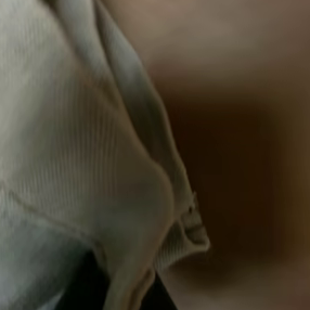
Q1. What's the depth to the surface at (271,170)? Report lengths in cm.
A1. Somewhere near 9.9cm.

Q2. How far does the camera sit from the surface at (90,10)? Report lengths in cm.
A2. The depth is 9.6cm.

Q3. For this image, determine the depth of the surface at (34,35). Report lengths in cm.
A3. Maybe 9.7cm.

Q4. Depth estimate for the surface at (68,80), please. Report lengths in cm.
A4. 9.8cm or so.

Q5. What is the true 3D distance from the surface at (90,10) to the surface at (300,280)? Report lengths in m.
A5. It comes to 0.095m.

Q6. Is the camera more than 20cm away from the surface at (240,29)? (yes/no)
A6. no

